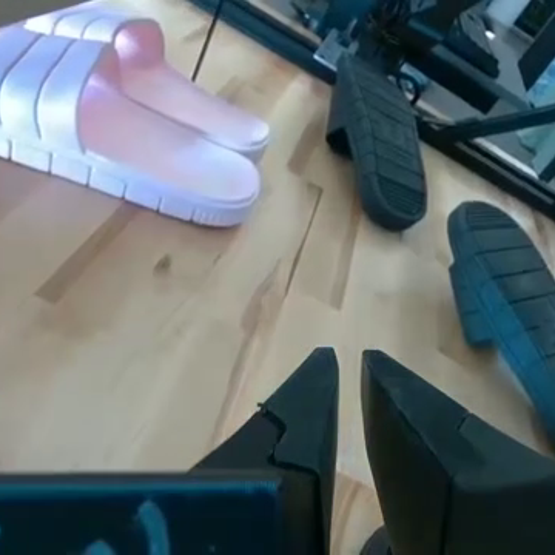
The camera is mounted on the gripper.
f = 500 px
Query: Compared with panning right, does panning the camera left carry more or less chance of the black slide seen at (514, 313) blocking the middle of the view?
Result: less
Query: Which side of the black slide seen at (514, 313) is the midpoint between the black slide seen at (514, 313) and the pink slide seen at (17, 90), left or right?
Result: left
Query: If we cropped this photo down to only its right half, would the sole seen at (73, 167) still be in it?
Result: no
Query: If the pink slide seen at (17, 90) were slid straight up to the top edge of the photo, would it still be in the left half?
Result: yes
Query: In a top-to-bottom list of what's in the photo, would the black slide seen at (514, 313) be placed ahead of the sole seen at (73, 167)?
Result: no
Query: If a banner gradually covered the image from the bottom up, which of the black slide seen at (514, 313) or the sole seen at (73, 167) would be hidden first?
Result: the black slide
